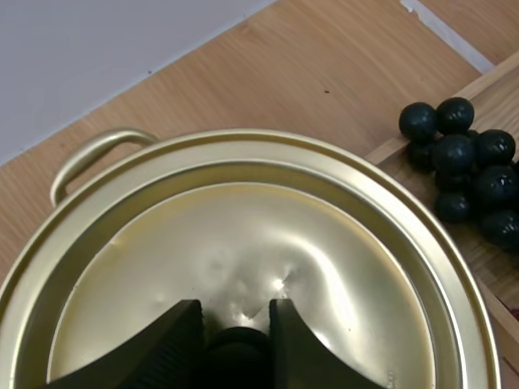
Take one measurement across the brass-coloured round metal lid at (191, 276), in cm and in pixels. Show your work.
Physical size ~ 16.9 cm
Opposite edges: (20, 257), (485, 311)
Size in the image = sqrt((485 - 20)**2 + (311 - 257)**2) = 468 px
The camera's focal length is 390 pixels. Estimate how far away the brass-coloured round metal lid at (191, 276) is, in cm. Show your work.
Distance from the camera = focal length * physical size / size in the image = 390 * 16.9 / 468 = 14.1 cm
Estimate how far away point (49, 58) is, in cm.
28.2
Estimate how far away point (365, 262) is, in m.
0.151
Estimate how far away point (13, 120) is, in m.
0.265
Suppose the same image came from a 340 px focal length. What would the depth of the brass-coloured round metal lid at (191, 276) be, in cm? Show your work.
Distance from the camera = focal length * physical size / size in the image = 340 * 16.9 / 468 = 12.3 cm
